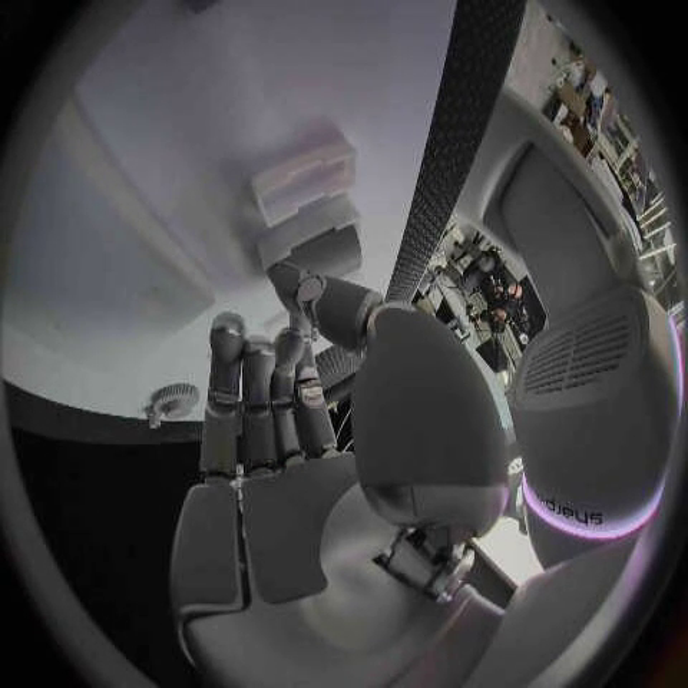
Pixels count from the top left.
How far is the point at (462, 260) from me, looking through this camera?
221.5 centimetres.

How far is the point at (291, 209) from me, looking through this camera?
9.3 centimetres.

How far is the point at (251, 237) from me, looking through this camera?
10.4 centimetres.

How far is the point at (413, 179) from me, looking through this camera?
12.4 centimetres.

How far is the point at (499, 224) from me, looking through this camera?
22.1 centimetres.

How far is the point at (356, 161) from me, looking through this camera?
9.5 centimetres.

